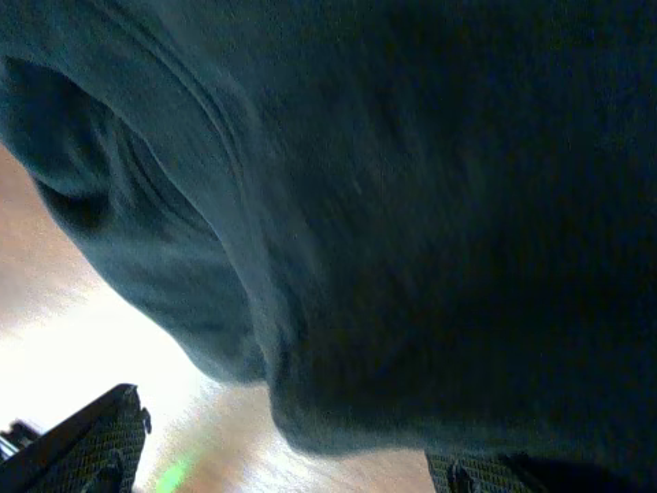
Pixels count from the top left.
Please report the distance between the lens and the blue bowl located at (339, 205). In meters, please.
not in this picture
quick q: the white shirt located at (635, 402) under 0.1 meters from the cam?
not visible
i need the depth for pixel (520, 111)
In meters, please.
0.081 meters
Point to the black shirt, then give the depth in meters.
(424, 206), 0.085 meters
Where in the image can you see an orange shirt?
no orange shirt visible
